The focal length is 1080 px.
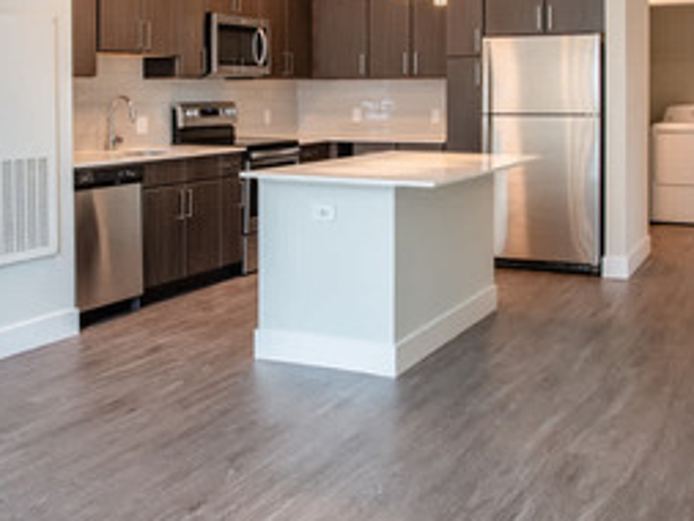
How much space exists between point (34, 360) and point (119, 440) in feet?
4.30

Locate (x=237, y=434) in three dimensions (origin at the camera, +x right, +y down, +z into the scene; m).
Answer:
(-0.39, 0.62, 3.84)

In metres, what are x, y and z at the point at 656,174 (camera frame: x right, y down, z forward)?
(2.76, -0.78, 9.84)

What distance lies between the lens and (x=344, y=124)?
876cm

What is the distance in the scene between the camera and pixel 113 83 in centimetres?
669

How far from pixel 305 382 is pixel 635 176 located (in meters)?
3.80

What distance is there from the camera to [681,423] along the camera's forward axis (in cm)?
403

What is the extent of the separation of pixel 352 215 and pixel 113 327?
1629mm

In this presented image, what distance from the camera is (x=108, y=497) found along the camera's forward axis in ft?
10.6

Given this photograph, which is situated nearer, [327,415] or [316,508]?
[316,508]

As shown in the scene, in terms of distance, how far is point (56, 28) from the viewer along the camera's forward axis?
203 inches

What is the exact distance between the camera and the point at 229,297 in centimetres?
648

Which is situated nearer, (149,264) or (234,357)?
(234,357)

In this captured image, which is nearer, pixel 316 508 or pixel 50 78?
pixel 316 508

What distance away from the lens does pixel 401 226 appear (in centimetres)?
472

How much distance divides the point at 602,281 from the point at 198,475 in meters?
4.27

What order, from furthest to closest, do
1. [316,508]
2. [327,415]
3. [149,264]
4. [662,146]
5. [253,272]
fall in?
1. [662,146]
2. [253,272]
3. [149,264]
4. [327,415]
5. [316,508]

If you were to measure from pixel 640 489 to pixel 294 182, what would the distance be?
2.13 meters

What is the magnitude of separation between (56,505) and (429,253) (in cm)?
242

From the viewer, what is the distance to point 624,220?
23.8 ft

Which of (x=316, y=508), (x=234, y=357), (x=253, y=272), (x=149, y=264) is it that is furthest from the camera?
(x=253, y=272)

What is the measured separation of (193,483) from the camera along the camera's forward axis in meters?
3.35

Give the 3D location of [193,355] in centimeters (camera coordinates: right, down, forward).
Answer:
(-72, 44, 502)
